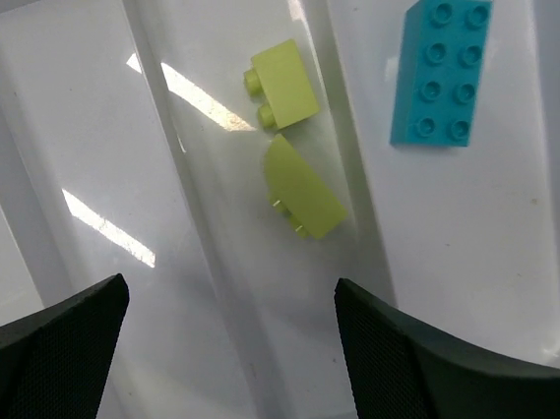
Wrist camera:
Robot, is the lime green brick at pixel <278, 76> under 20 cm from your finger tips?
yes
